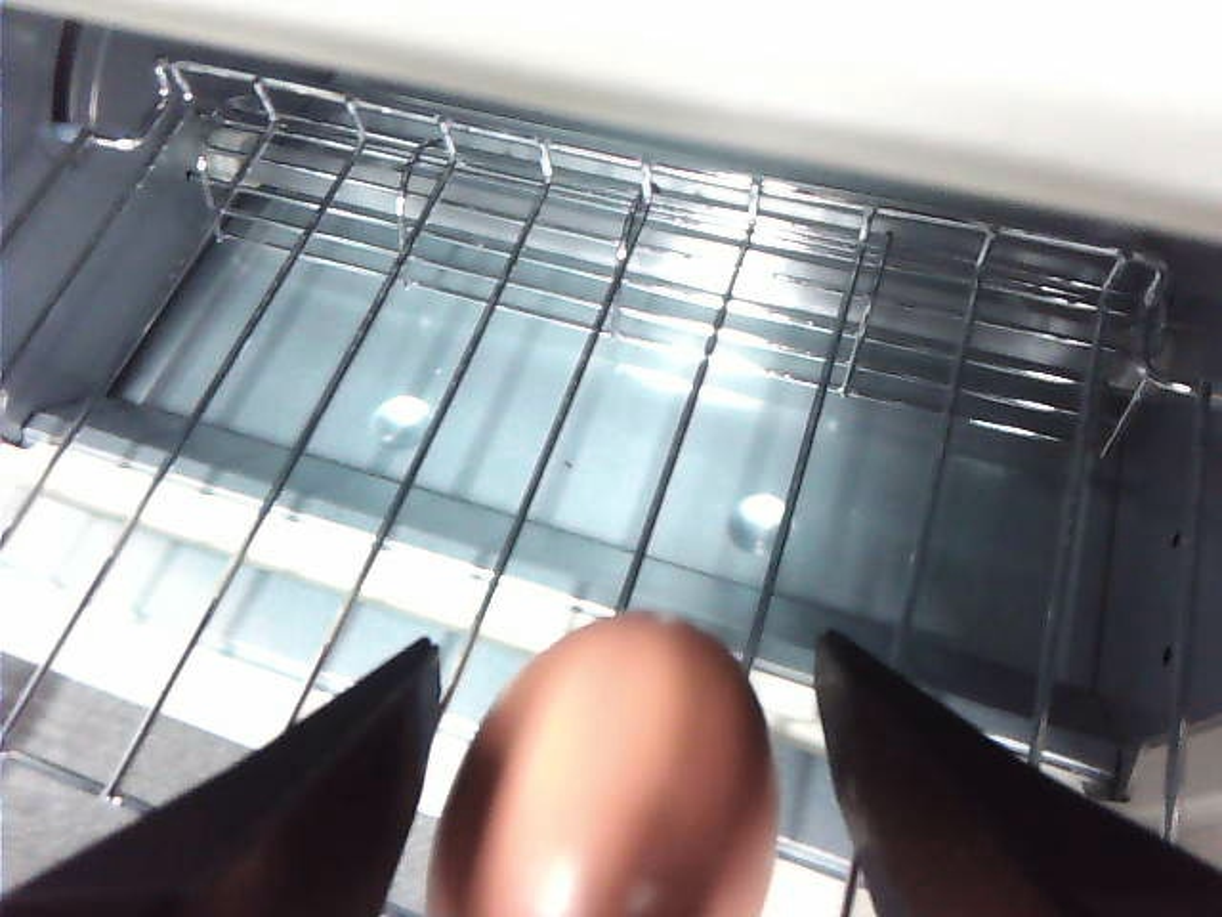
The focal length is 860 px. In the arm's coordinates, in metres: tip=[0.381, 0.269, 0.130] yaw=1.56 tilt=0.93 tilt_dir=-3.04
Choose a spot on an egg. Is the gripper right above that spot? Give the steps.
Egg: pixel (606, 776)
Where the gripper would land: (633, 662)
Gap right in the picture ≈ -0.001 m
Gap up in the picture ≈ -0.019 m
Picture right, in the arm's axes = (cos(yaw), sin(yaw)) = (cos(1.56), sin(1.56)) = (0.011, 1.000)
Picture up, in the arm's axes = (-sin(yaw), cos(yaw)) = (-1.000, 0.011)
Move = gap right × picture right + gap up × picture up = -0.001 × (0.011, 1.000) + (-0.019) × (-1.000, 0.011) = (0.019, -0.001) m
New position = tip + move = (0.381, 0.269) + (0.019, -0.001) = (0.400, 0.268) m
Distance to move = √(0.019² + (-0.001)²) = 0.019 m
Lined up (within 0.02 m)? 0.019 < 0.02, so yes
